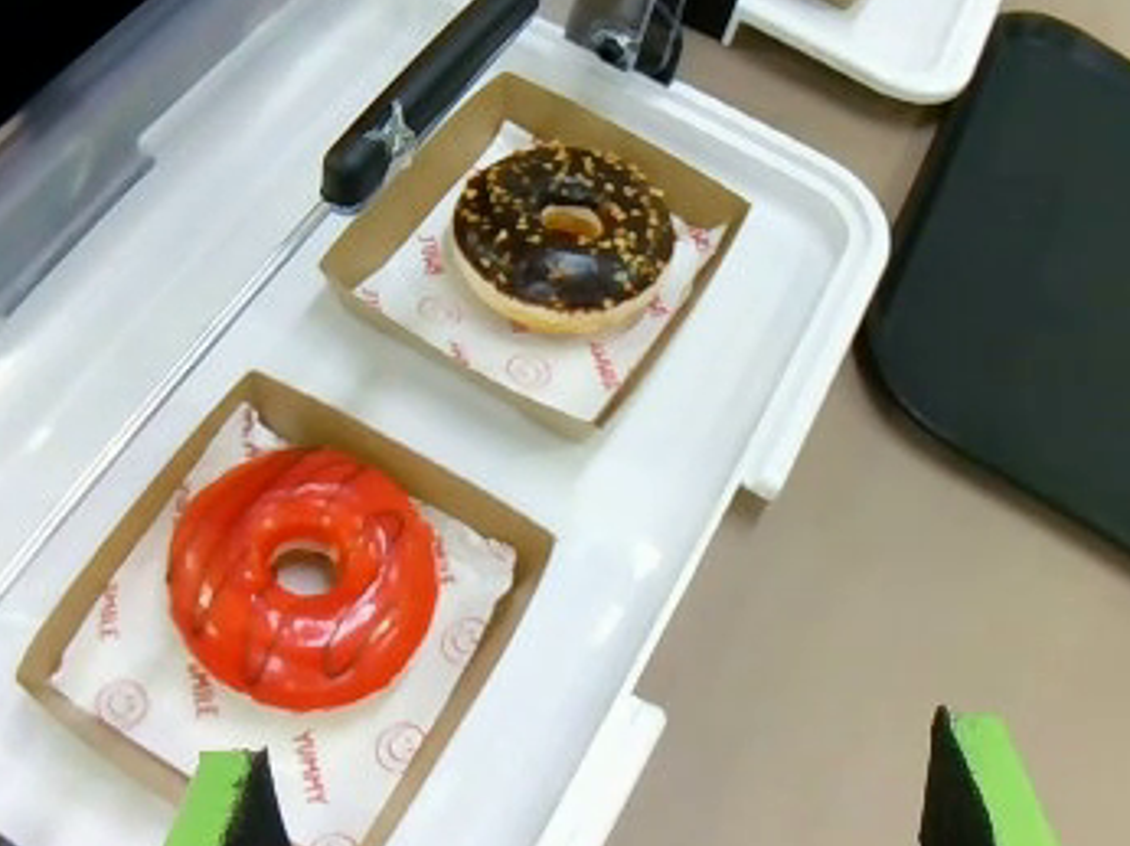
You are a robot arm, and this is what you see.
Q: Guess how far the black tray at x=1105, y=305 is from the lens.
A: I'd estimate 0.555 m.
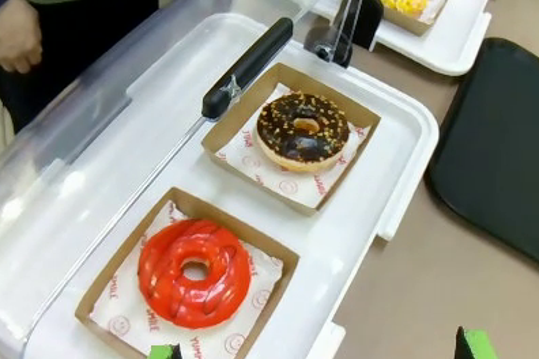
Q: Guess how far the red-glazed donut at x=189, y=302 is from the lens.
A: I'd estimate 0.368 m.
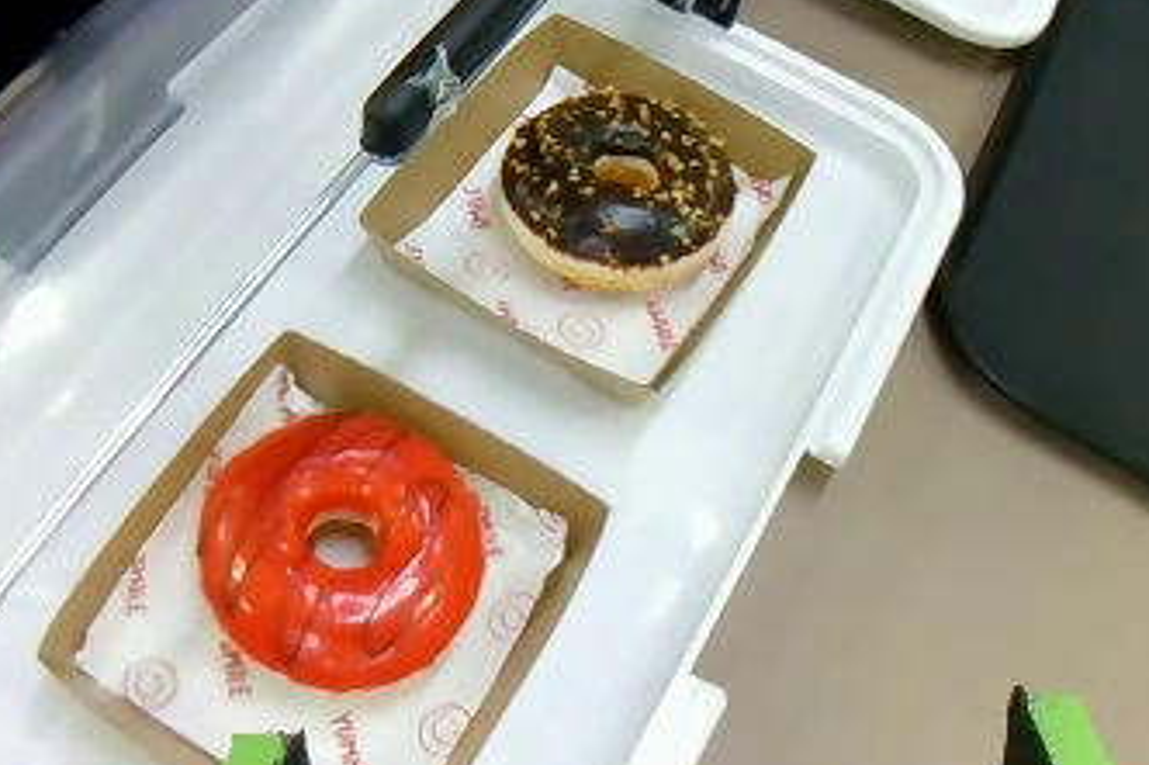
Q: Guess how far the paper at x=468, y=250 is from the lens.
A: I'd estimate 0.487 m.
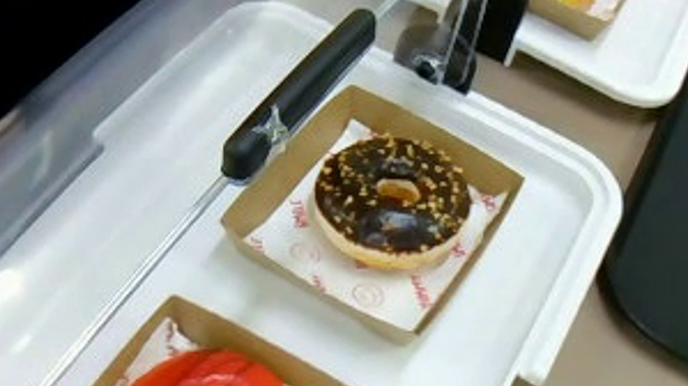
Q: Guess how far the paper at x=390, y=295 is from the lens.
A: I'd estimate 0.478 m.
